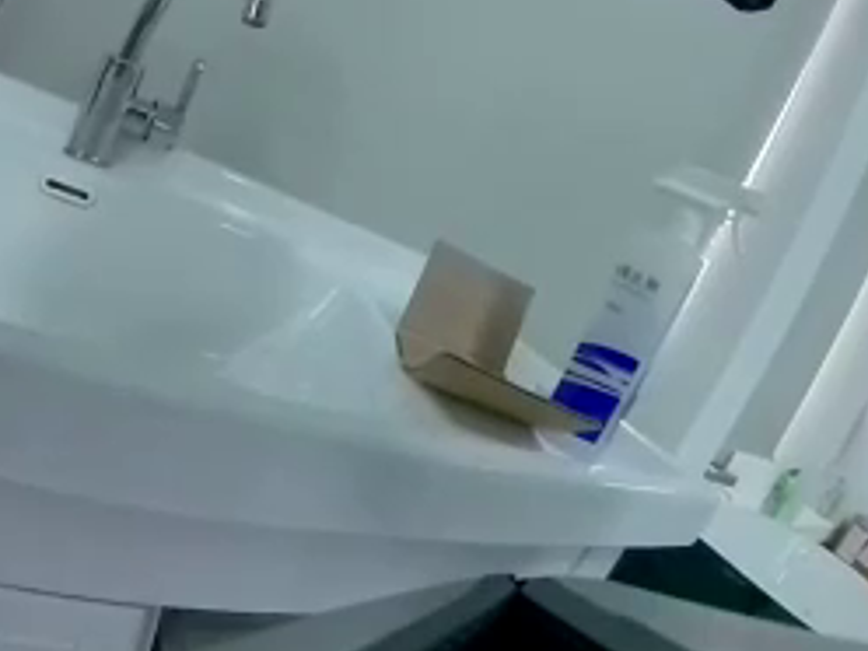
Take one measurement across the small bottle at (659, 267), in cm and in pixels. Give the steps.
Physical size ≈ 22.1 cm
Edges: (569, 407), (719, 175)
Size in the image = √((719 - 569)² + (407 - 175)²) = 276 px
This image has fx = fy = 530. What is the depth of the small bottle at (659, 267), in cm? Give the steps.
Distance = focal length × physical size / size in the image = 530 × 22.1 / 276 = 42.4 cm
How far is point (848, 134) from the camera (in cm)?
128.8
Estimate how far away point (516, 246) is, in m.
1.070
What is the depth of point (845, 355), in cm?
208.1
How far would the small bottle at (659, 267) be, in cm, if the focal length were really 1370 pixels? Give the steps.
Distance = focal length × physical size / size in the image = 1370 × 22.1 / 276 = 109.7 cm
